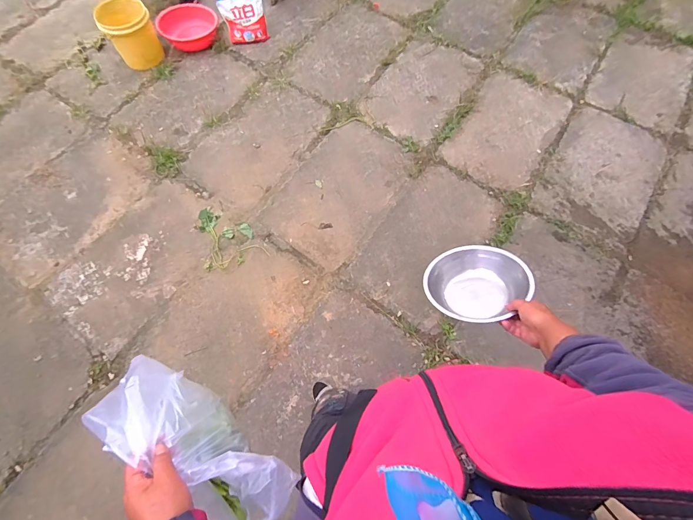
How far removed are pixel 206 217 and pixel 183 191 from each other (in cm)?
21.1

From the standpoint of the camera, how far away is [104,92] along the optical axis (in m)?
2.048

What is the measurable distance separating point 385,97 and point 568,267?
4.316ft

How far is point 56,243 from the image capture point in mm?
1663

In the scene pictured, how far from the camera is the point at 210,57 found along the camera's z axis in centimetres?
213.6

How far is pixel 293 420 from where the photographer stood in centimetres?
135.3

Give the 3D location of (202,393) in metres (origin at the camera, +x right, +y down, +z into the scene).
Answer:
(-0.233, 0.215, 0.561)

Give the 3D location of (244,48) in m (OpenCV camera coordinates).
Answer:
(-0.637, -1.321, 2.167)

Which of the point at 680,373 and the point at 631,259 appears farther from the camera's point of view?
the point at 631,259

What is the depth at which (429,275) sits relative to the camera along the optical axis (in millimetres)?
787

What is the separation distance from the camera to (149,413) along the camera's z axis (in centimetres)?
46.5

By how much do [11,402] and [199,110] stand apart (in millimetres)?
1619

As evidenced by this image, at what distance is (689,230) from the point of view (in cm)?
159.9

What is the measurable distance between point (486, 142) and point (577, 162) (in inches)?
18.51

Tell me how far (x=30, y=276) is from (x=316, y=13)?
2215 millimetres

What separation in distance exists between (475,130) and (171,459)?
194.1cm

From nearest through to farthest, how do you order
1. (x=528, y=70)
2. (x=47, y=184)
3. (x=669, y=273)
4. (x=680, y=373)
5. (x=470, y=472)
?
(x=470, y=472) < (x=680, y=373) < (x=669, y=273) < (x=47, y=184) < (x=528, y=70)

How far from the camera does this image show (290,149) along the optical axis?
185.4 cm

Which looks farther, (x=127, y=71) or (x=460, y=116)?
(x=127, y=71)

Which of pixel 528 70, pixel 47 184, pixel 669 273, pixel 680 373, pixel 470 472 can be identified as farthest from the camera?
pixel 528 70

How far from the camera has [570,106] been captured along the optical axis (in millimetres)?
1909

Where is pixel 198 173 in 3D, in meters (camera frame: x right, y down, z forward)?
(-0.777, -0.455, 1.822)

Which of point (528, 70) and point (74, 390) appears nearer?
point (74, 390)
